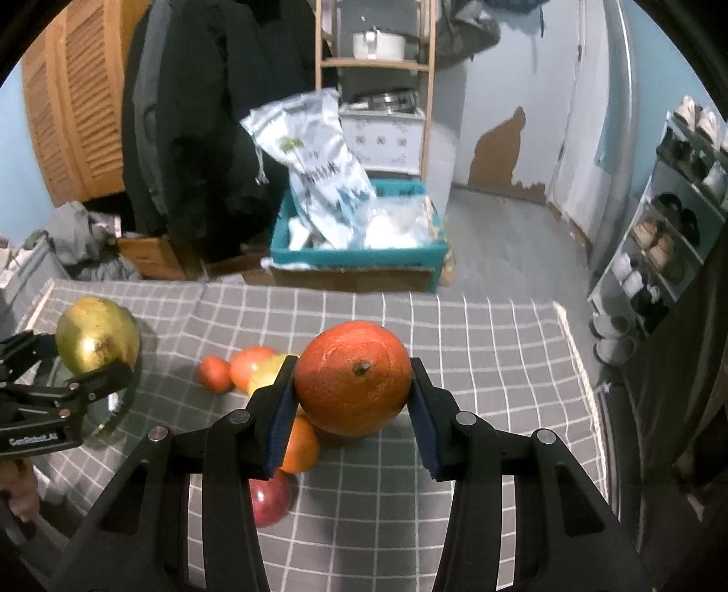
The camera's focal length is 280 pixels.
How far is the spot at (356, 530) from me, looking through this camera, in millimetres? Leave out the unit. 205
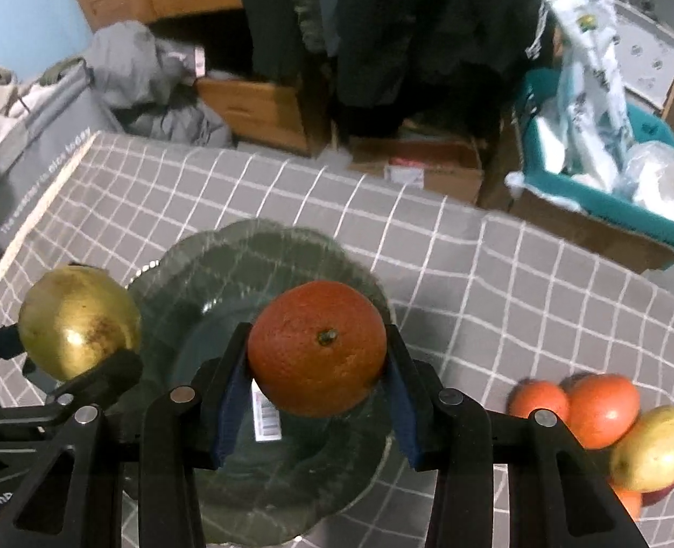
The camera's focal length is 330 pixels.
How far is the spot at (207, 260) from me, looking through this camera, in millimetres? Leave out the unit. 267
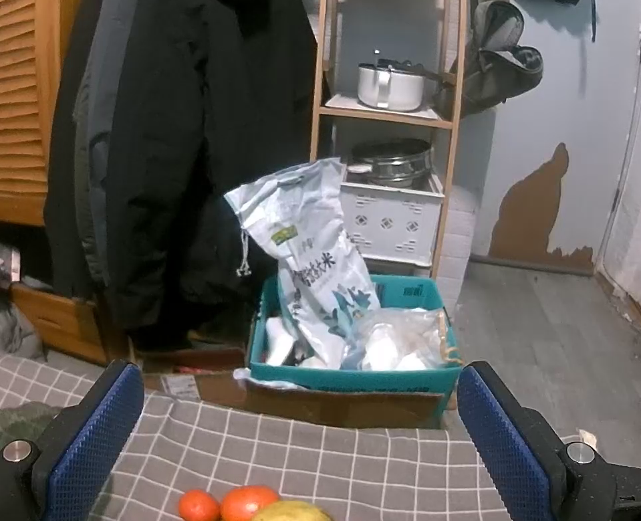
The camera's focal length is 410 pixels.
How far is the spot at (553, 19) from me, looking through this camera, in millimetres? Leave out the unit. 1215
